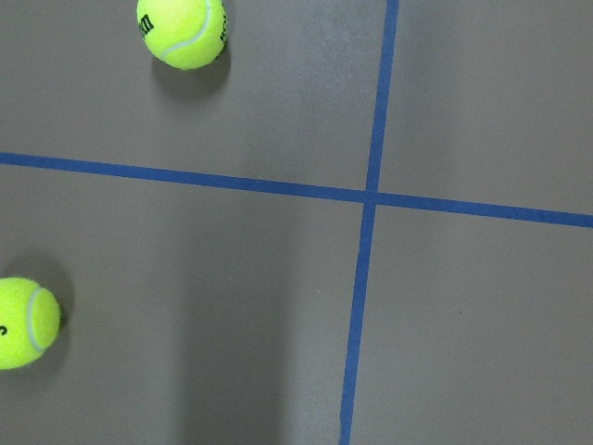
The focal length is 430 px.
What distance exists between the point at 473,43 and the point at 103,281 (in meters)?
0.368

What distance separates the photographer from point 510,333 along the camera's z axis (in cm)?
34.1

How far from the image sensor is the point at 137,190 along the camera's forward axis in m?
0.363

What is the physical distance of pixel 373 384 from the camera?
1.133 feet

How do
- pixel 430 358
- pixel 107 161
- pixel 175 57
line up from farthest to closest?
pixel 107 161, pixel 430 358, pixel 175 57

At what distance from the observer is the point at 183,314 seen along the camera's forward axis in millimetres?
357

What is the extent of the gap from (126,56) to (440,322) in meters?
0.346

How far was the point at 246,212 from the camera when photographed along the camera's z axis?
35.7 centimetres

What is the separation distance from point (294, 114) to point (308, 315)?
16.8 centimetres

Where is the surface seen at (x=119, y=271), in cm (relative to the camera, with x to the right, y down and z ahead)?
(-15.0, 4.2, 36.2)

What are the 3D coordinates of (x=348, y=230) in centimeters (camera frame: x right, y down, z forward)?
(4.3, 0.8, 35.2)

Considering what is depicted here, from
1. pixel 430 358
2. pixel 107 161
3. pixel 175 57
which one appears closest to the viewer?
pixel 175 57

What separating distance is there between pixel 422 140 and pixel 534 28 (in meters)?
0.130

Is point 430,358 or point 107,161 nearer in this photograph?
point 430,358

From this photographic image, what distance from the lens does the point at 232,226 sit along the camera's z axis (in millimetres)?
357

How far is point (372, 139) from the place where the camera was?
35.3 cm

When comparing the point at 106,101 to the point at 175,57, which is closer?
the point at 175,57

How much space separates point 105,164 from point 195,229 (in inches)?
3.81

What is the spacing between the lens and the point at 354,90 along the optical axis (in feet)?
1.168

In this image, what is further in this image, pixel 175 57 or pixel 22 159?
pixel 22 159

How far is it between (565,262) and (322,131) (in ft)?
0.727

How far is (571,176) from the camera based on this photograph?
1.124ft

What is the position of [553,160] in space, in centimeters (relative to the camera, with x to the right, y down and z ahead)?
(20.7, -4.8, 34.4)
